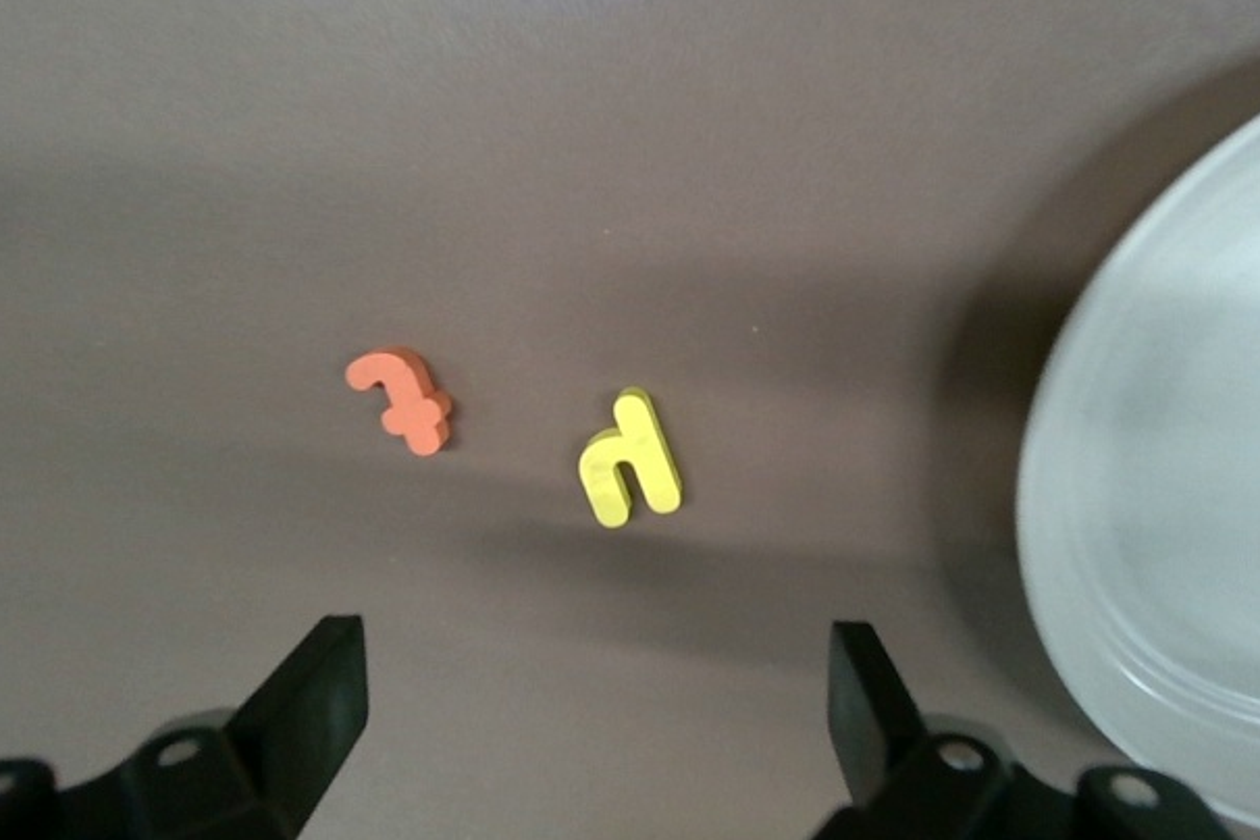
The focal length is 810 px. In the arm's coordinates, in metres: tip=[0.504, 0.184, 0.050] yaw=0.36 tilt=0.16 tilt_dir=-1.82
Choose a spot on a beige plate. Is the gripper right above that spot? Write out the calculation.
Beige plate: at (1184, 533)
Spot straight below the gripper: (635, 516)
Gap right in the image ≈ 0.141 m
Gap up in the image ≈ 0.002 m
Image right, in the arm's axes = (cos(yaw), sin(yaw)) = (cos(0.36), sin(0.36)) = (0.936, 0.352)
Image up, in the arm's axes = (-sin(yaw), cos(yaw)) = (-0.352, 0.936)
Move = gap right × image right + gap up × image up = 0.141 × (0.936, 0.352) + 0.002 × (-0.352, 0.936) = (0.131, 0.052) m
New position = tip + move = (0.504, 0.184) + (0.131, 0.052) = (0.635, 0.236) m
Length of the move = √(0.131² + 0.052²) = 0.141 m
Lined up (within 0.02 m)? 0.141 ≥ 0.02, so no
